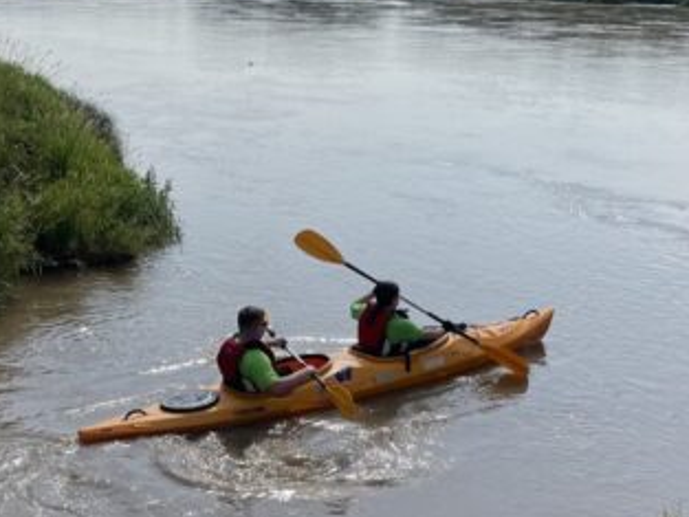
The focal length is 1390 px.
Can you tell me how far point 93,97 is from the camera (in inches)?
963

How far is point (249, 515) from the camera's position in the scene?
26.3 feet

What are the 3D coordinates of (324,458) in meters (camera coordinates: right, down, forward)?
(-0.13, 1.32, 9.16)

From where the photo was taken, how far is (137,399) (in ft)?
32.4

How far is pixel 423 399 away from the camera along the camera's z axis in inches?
422

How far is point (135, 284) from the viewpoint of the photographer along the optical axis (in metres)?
13.0

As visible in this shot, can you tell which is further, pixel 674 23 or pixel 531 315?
pixel 674 23

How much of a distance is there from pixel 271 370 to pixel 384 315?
1365 millimetres

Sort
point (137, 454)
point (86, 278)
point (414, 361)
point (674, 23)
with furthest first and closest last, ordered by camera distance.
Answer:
point (674, 23) → point (86, 278) → point (414, 361) → point (137, 454)

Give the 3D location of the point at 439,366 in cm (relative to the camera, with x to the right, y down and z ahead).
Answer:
(74, 85, 1107)

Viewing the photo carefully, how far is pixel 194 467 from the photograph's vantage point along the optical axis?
8703mm

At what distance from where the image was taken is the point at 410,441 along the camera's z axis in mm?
9720

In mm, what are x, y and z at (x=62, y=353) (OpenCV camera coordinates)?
(-2212, 743, 10763)

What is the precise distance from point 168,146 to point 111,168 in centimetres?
603

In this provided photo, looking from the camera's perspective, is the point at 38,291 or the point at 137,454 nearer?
the point at 137,454

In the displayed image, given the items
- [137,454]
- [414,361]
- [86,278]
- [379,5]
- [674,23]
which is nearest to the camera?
[137,454]

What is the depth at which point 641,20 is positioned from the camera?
5245 cm

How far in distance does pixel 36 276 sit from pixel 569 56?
26.5 meters

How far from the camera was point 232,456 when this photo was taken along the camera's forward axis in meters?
9.02

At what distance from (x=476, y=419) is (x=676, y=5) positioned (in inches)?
2135

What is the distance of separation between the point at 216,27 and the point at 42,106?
29.4 m

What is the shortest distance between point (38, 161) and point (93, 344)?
3.61 metres
